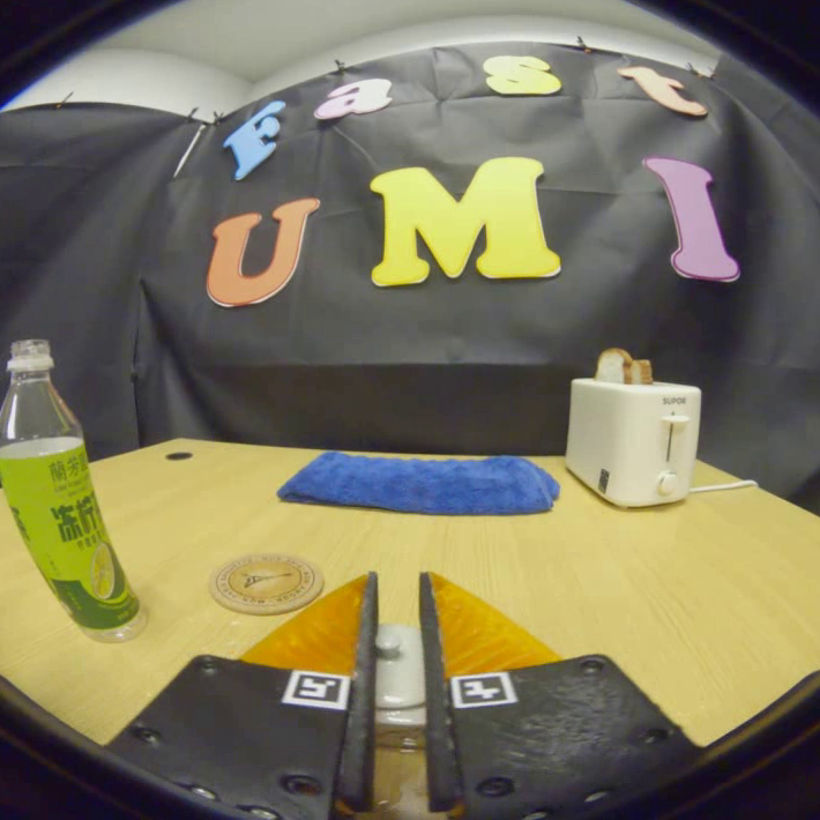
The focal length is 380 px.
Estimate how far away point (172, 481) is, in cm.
54.2
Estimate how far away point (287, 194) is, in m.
0.712
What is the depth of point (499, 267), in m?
0.622
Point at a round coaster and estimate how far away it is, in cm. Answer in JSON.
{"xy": [263, 584], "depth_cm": 27.0}
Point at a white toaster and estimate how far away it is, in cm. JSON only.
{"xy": [633, 419], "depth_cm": 39.4}
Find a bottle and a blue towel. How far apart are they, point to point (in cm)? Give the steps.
Bottle: pixel (99, 593), depth: about 16.4 cm
Blue towel: pixel (423, 486), depth: about 49.9 cm
Gap in the image plane: about 22.5 cm
Depth gap = 49.9 - 16.4 = 33.5 cm
Total distance = sqrt(gap in the image plane^2 + depth gap^2) = sqrt(22.5^2 + 33.5^2) = 40.4 cm
